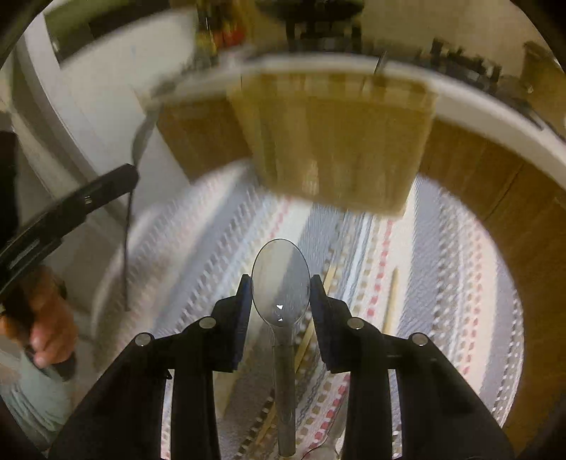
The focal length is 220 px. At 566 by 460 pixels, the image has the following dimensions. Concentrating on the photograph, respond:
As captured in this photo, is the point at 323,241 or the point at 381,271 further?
the point at 323,241

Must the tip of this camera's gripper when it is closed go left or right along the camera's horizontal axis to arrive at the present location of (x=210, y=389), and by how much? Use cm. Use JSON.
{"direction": "left", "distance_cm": 2.2}

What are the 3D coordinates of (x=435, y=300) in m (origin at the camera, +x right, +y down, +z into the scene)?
(0.154, 0.070, 0.170)

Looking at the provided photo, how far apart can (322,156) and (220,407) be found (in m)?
0.27

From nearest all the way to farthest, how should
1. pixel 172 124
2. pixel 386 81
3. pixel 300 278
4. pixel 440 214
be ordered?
pixel 300 278 < pixel 386 81 < pixel 440 214 < pixel 172 124

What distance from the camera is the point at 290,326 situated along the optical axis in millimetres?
121

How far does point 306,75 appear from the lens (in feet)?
0.63

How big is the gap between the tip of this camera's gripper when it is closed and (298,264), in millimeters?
18

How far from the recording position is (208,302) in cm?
22.3

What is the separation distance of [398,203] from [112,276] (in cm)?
42.3

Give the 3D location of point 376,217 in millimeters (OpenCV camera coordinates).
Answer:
(110, -16, 237)

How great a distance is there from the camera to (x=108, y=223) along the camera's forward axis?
761 mm

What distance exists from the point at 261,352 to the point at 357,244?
0.488 ft

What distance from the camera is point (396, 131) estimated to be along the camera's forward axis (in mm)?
145

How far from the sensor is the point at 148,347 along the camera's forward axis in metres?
0.06

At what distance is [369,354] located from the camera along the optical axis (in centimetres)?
5.9

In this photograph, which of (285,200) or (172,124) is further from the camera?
(172,124)

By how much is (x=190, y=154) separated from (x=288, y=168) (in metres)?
0.56

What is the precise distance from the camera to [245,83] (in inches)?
7.65

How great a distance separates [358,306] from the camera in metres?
0.19

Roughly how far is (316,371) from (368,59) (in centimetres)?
49.6

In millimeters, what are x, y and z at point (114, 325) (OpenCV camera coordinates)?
(-242, 137, 223)

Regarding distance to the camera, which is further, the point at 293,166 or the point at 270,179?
the point at 270,179

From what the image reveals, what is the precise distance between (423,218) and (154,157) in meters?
0.78

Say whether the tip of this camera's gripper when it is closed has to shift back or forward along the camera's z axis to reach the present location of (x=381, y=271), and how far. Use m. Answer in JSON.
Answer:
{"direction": "forward", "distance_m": 0.073}

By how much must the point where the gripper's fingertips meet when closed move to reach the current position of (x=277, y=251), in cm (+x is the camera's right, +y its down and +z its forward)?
(-0.4, -2.4, 0.4)

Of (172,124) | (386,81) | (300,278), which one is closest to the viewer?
(300,278)
